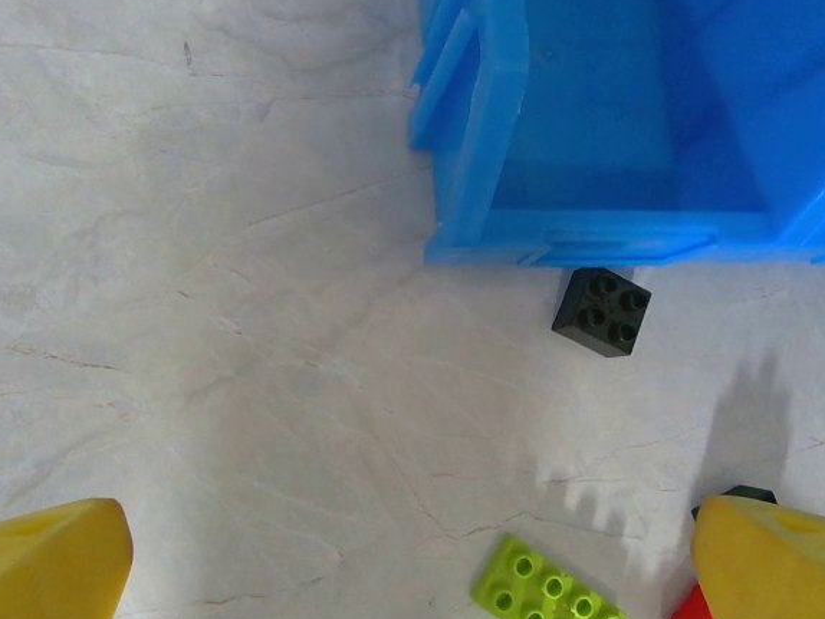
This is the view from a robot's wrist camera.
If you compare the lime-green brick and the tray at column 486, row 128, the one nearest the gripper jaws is the tray.
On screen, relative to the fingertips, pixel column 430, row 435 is higher.
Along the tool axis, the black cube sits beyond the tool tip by 15.5 cm.
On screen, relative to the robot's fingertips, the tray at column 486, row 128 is higher.
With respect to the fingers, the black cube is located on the right.
